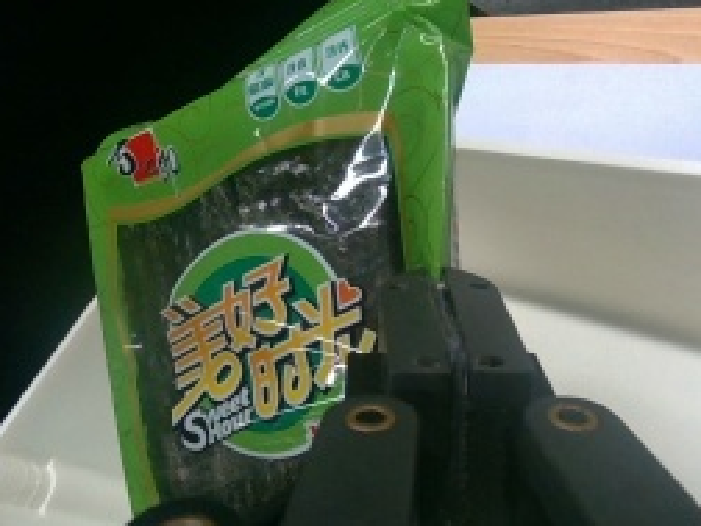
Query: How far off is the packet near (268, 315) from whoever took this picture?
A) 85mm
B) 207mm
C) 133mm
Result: C)
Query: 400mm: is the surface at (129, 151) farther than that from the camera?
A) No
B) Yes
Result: A)
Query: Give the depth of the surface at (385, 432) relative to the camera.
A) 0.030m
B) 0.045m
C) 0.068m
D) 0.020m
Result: C)
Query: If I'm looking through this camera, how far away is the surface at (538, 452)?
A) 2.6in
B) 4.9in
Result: A)
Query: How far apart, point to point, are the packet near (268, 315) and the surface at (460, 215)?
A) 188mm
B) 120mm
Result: B)
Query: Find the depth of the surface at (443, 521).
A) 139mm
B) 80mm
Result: B)
